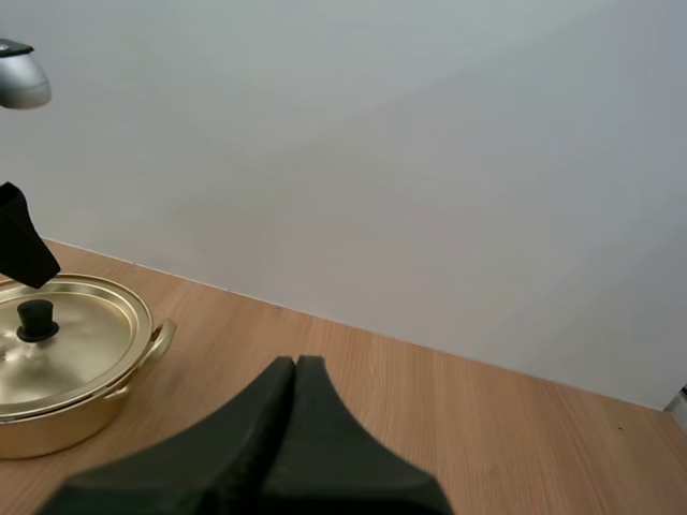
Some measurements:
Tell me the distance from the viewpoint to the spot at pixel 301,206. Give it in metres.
Roughly 0.488 m
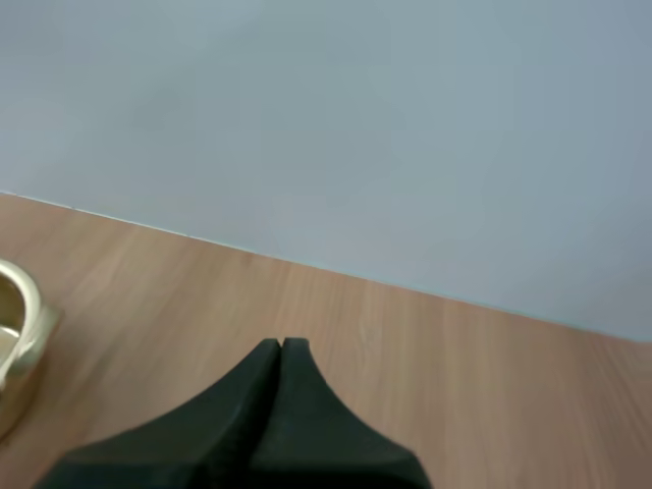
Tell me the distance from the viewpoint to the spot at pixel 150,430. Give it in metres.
Roughly 0.060 m
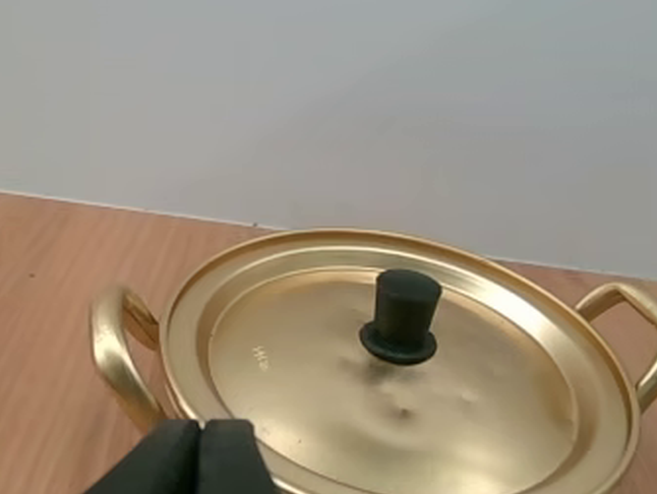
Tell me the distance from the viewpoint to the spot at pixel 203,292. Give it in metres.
Roughly 0.286 m
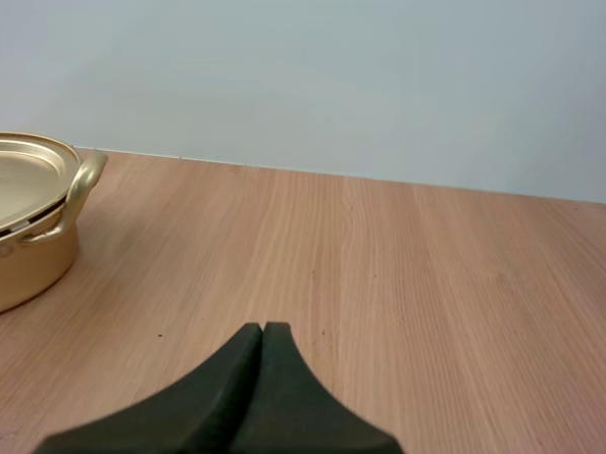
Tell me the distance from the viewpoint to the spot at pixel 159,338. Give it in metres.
Roughly 0.267 m
